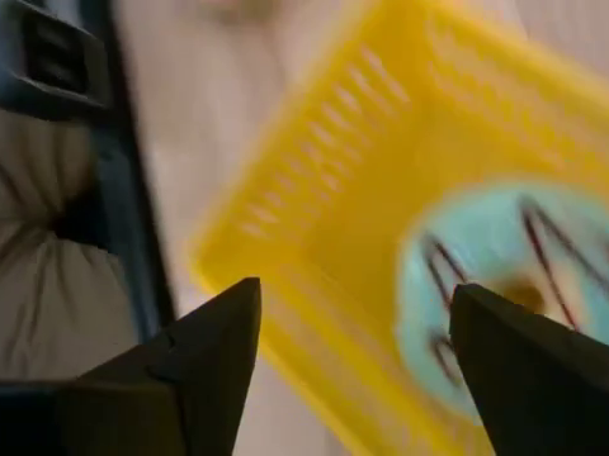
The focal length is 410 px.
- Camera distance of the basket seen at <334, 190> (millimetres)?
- 169 millimetres
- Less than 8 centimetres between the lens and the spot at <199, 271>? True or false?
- false
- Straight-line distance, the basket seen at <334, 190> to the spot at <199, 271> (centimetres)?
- 6.3 centimetres
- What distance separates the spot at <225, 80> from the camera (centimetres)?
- 21.0 centimetres
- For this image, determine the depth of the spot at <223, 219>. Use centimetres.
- 14.1 centimetres
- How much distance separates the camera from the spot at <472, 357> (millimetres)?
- 90 millimetres
